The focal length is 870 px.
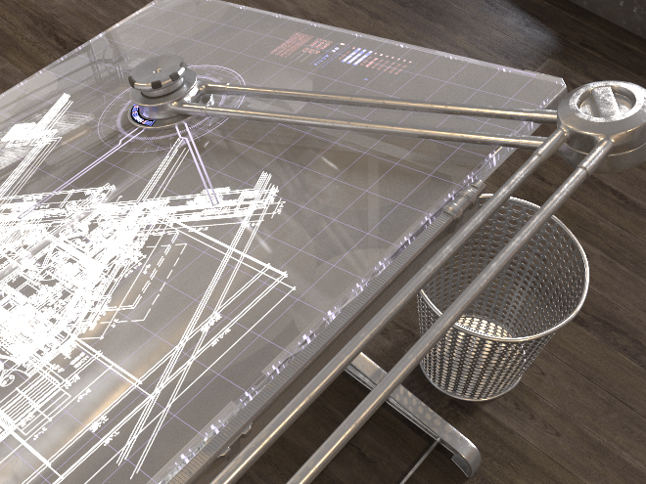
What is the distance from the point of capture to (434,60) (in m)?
1.34

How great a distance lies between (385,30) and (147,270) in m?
1.75

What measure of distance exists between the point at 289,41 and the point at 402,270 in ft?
2.07

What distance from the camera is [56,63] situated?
1633mm

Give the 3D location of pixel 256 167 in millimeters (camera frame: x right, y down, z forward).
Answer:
(-92, -105, 1225)

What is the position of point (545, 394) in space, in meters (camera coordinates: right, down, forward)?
(0.50, 0.34, 1.92)

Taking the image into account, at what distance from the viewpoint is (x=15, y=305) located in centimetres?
112

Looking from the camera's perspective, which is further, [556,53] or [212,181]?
[556,53]

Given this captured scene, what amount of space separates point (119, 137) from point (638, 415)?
1269mm

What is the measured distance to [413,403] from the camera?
5.94 ft

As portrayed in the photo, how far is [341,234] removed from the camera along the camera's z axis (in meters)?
1.07

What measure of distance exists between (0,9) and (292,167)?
1858mm

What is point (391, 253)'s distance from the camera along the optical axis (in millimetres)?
1025

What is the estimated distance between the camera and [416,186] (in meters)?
1.11

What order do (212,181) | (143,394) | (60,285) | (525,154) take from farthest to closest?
(525,154) → (212,181) → (60,285) → (143,394)

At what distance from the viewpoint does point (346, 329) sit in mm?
962

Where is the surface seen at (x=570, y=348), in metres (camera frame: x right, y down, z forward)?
(0.58, 0.25, 1.99)

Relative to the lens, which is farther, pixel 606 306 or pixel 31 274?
pixel 606 306

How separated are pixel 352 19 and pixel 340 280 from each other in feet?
6.03

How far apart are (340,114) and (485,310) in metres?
0.93

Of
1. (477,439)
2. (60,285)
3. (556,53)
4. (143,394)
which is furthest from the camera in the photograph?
(556,53)

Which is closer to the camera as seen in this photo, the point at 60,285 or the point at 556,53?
the point at 60,285

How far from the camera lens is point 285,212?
1.13 meters
